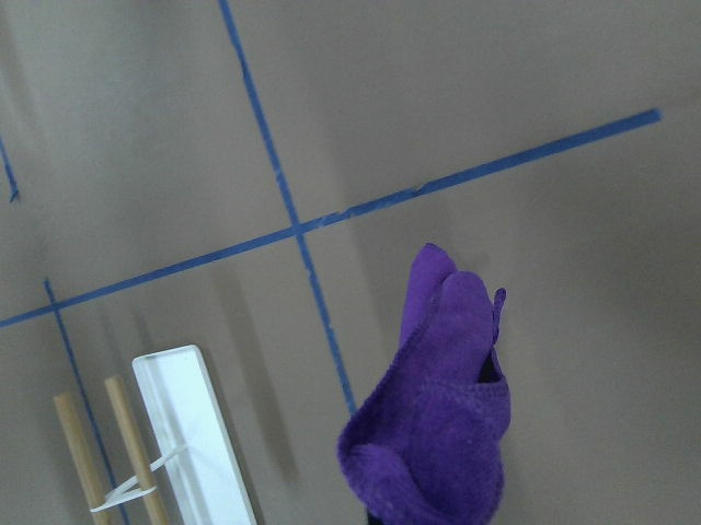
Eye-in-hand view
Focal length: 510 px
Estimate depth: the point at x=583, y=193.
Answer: Roughly 0.396 metres
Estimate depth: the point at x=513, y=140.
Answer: Roughly 0.411 metres
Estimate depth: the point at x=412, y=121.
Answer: Roughly 0.443 metres
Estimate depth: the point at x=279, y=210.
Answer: Roughly 0.515 metres
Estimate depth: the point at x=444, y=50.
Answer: Roughly 0.422 metres
